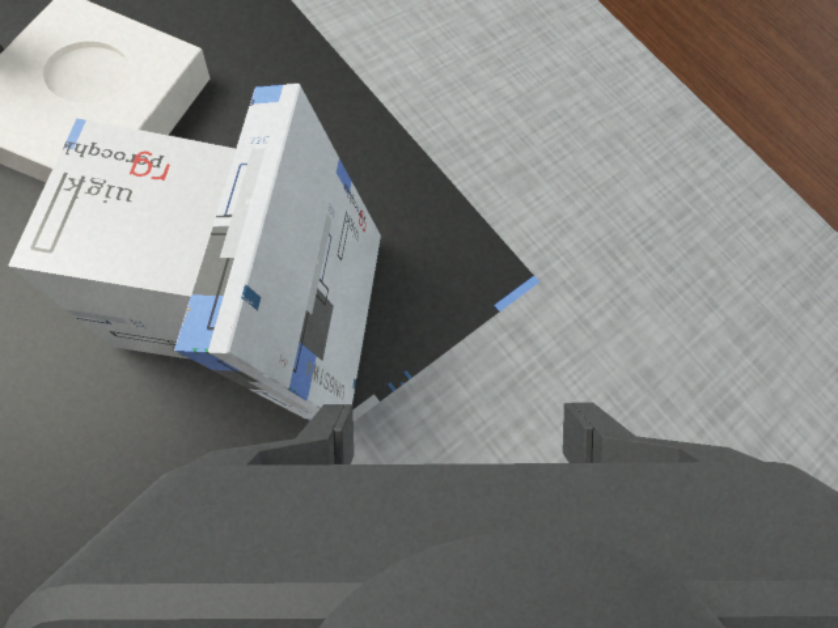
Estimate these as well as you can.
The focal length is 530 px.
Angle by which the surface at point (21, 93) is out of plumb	90 degrees
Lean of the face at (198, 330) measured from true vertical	69 degrees
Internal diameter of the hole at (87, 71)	1.4 inches
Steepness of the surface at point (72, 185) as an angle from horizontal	0 degrees
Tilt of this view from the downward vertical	23 degrees
